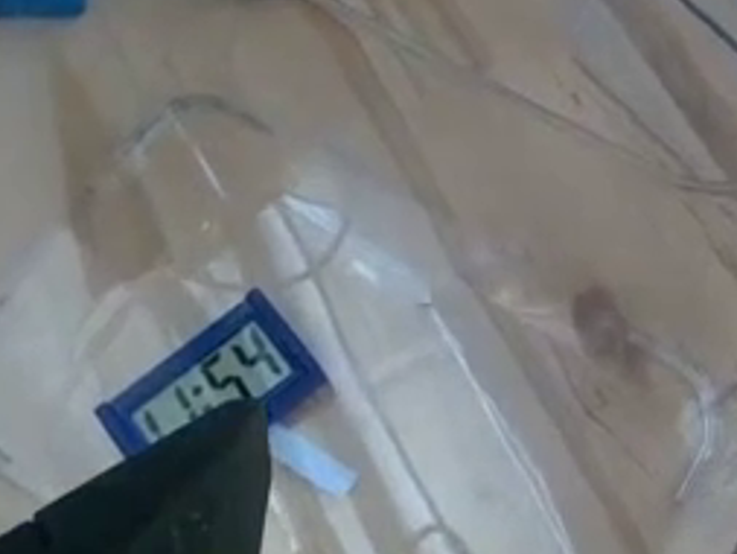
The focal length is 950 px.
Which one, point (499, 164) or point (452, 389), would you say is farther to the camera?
point (499, 164)

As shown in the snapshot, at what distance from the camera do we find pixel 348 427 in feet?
0.98

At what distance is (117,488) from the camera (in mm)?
82

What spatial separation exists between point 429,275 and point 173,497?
238mm

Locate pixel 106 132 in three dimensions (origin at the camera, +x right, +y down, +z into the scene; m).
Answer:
(-0.094, -0.052, 0.350)

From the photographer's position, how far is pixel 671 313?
299mm

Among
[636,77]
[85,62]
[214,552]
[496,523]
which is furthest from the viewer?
[85,62]

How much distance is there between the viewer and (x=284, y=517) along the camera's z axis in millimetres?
291

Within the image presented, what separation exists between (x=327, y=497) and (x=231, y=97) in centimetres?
14.9

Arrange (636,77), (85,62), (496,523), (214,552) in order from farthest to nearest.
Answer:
1. (85,62)
2. (636,77)
3. (496,523)
4. (214,552)

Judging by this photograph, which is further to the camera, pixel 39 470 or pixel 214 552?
pixel 39 470

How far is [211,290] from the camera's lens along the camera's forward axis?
0.32 m

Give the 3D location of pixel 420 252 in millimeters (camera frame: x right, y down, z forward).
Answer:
(18, -8, 317)

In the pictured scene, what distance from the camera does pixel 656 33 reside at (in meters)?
0.34

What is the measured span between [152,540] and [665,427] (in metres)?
0.24

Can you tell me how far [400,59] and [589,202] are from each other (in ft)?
0.29

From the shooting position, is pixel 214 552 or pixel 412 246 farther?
pixel 412 246

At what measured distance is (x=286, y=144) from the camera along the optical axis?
0.34 meters

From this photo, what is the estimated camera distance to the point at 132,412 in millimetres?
295

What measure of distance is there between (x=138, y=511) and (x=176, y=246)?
0.850 feet

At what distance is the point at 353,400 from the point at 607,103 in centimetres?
13.7

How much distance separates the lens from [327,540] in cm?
28.7

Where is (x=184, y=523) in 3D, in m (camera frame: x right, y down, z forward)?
(-0.015, 0.020, 0.080)
